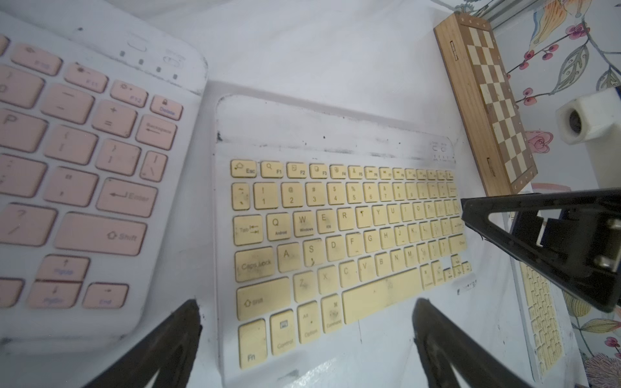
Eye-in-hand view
The brown-and-cream chessboard at (487, 100) has a depth from the camera of 11.3 inches.
Of the point at (76, 217) and the keypad at (343, 242), the camera is farther from the keypad at (343, 242).
From the camera's viewpoint, the closer of the point at (125, 141) and the point at (405, 365) is the point at (125, 141).
Comparing how far the point at (226, 315) and the point at (181, 312) are from the camera, the farther is the point at (226, 315).
The distance from the camera to the point at (474, 75) is 11.2 inches.
The camera is separated from the point at (231, 193) by 4.7 inches.
